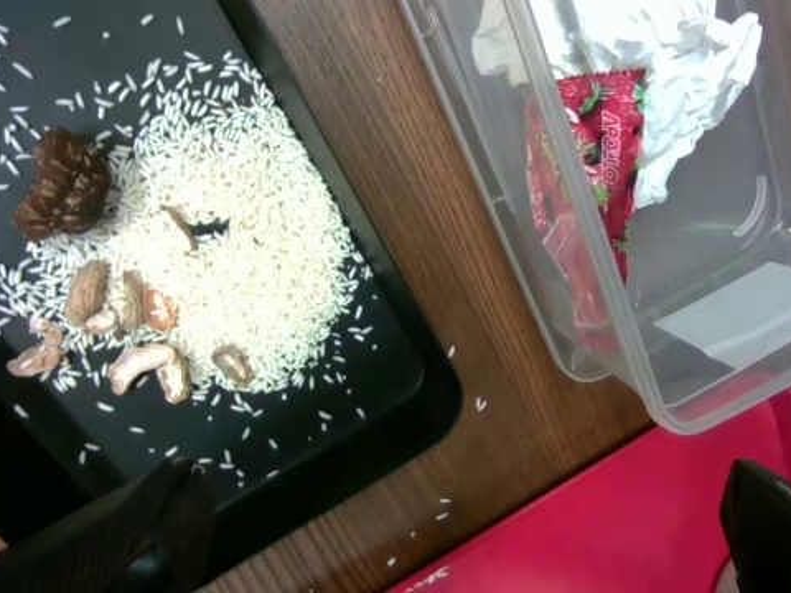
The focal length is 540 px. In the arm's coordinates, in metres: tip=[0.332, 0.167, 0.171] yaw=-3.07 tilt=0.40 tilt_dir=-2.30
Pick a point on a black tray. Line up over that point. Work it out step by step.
Black tray: at (402, 381)
Where the gripper would land: (361, 302)
Offset right in the picture ≈ 0.021 m
Offset up in the picture ≈ -0.044 m
Picture right, in the arm's axes = (cos(yaw), sin(yaw)) = (cos(-3.07), sin(-3.07)) = (-0.997, -0.072)
Picture up, in the arm's axes = (-sin(yaw), cos(yaw)) = (0.072, -0.997)
Move = offset right × picture right + offset up × picture up = 0.021 × (-0.997, -0.072) + (-0.044) × (0.072, -0.997) = (-0.024, 0.042) m
New position = tip + move = (0.332, 0.167) + (-0.024, 0.042) = (0.308, 0.209) m
Distance to move = √((-0.024)² + 0.042²) = 0.048 m
Already lined up (within 0.02 m)? 0.048 ≥ 0.02, so no
